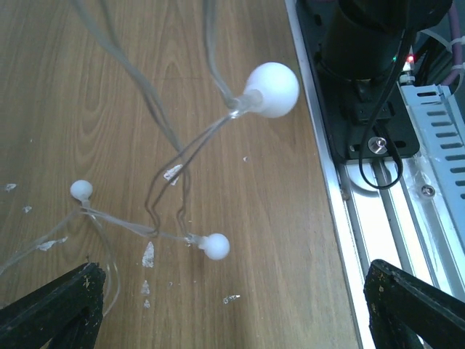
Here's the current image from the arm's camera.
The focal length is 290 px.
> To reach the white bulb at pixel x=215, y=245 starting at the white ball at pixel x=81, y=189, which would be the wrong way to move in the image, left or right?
Left
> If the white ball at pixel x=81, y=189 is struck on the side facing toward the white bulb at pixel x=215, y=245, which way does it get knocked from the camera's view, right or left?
Left
